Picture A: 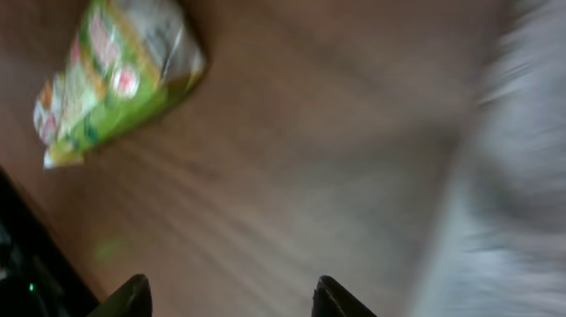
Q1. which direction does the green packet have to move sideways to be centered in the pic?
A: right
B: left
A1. A

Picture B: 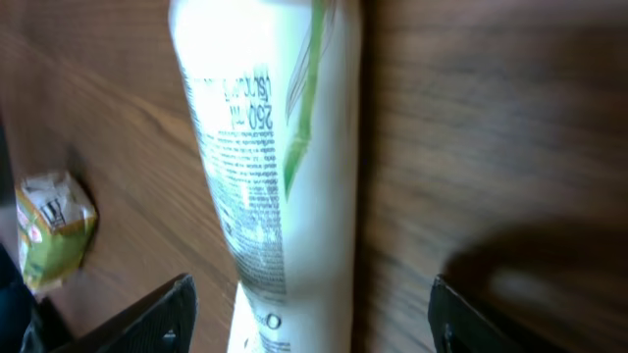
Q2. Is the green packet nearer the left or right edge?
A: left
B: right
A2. A

